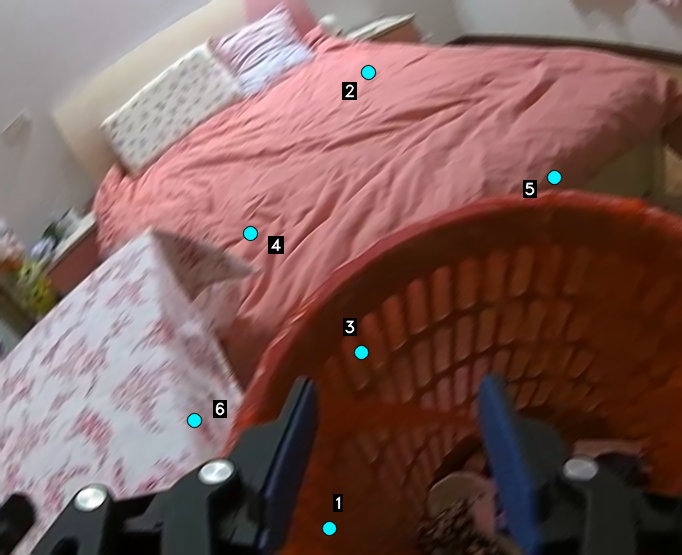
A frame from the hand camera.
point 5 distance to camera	68 centimetres.
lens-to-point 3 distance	28 centimetres.
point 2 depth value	146 centimetres.
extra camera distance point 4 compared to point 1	70 centimetres.
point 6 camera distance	24 centimetres.
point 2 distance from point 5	100 centimetres.
